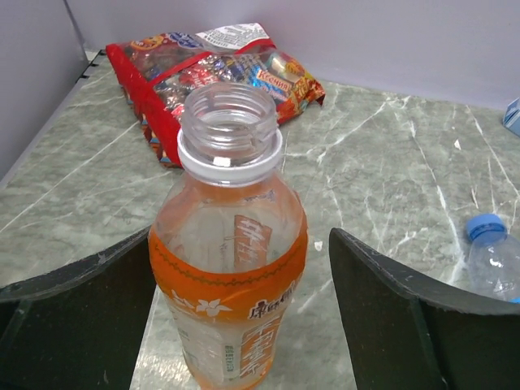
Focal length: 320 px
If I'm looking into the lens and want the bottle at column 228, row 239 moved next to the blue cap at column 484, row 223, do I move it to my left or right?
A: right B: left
B
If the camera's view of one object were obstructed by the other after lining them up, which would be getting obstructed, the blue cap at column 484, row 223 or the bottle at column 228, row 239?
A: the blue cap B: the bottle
A
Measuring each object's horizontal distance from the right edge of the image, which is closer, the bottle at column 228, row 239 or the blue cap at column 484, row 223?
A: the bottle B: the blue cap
B
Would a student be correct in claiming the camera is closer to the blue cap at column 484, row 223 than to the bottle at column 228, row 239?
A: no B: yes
A
